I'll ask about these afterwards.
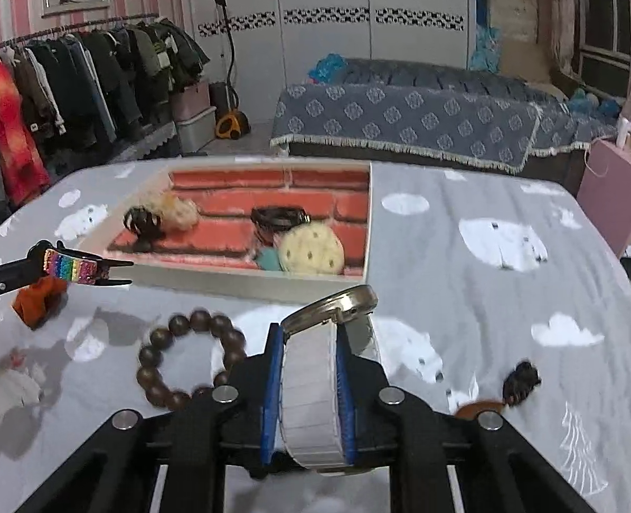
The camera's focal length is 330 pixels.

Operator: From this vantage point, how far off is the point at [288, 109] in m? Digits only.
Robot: 1.42
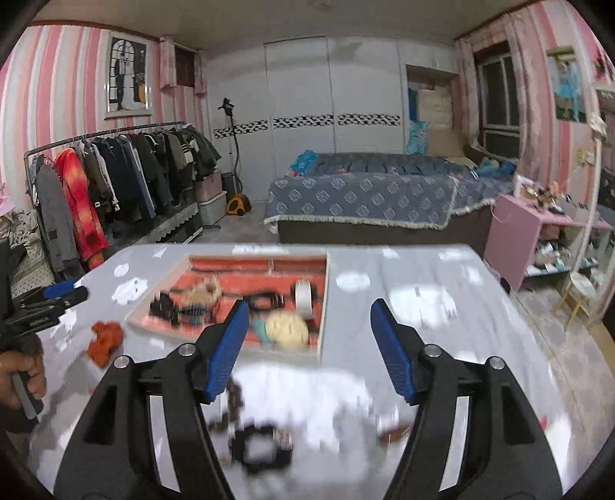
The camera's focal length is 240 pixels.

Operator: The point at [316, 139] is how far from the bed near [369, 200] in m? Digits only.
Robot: 2.14
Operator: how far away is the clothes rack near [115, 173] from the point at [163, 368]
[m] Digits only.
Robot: 1.86
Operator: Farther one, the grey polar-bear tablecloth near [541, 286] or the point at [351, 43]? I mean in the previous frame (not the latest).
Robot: point at [351, 43]
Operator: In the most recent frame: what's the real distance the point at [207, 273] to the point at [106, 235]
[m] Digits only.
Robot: 1.85
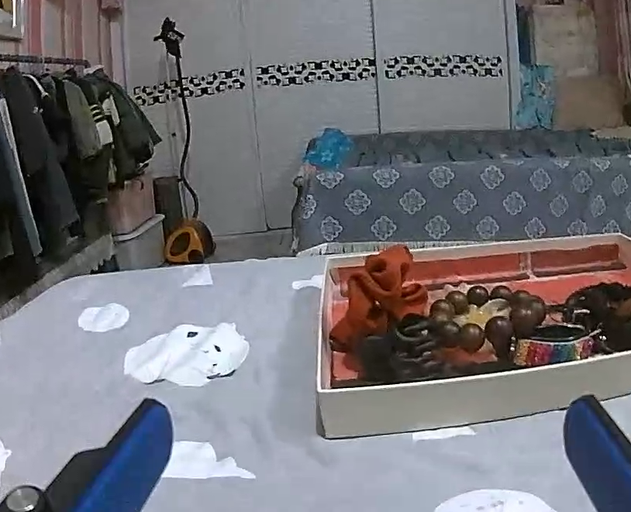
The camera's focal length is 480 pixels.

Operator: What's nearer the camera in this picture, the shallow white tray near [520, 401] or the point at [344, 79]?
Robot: shallow white tray near [520, 401]
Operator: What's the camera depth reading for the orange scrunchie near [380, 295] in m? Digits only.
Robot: 0.32
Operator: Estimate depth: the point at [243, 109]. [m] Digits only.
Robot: 3.43
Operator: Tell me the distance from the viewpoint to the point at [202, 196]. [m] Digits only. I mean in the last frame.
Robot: 3.60
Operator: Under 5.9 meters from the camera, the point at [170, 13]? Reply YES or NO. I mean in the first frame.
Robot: YES
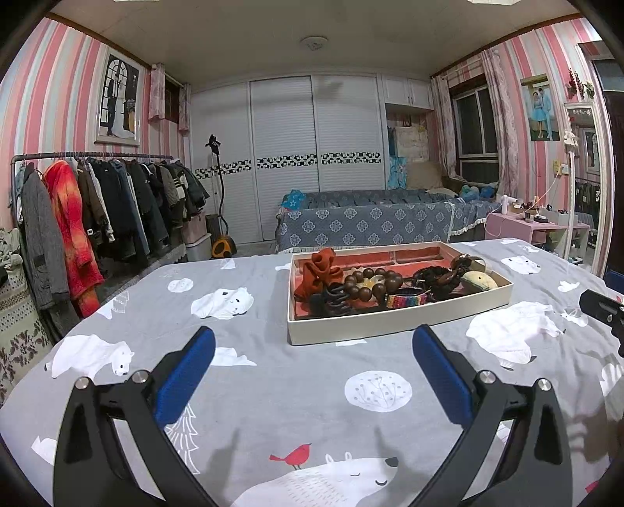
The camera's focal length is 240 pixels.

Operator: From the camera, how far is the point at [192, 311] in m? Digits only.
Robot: 0.34
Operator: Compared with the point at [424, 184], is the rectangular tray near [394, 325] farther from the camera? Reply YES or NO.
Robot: NO
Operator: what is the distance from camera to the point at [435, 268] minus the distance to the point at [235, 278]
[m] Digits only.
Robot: -0.10
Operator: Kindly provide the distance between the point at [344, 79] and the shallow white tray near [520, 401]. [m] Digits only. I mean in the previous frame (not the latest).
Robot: 3.38
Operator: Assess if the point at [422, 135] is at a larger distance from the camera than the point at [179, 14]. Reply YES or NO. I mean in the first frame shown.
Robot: NO
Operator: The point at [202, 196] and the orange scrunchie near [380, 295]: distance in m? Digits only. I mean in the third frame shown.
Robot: 3.43
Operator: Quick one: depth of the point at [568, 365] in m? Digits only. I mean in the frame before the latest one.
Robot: 0.24
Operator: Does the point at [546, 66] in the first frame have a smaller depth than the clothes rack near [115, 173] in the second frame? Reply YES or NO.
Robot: NO
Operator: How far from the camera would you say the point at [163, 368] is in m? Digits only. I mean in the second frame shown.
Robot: 0.06
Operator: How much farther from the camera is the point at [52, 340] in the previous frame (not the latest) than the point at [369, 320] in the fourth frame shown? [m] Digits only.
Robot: 0.15
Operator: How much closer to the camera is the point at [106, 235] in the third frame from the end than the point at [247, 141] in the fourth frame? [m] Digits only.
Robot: 1.64
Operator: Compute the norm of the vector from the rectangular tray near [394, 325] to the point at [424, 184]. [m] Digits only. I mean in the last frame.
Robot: 3.73
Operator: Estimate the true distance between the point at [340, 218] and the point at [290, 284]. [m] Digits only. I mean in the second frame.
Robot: 1.16
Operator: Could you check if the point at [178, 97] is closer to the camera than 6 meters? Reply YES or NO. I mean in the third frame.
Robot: YES
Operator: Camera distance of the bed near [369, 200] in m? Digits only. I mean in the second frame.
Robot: 1.48
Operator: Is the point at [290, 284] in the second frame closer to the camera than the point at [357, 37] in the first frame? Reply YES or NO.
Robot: YES
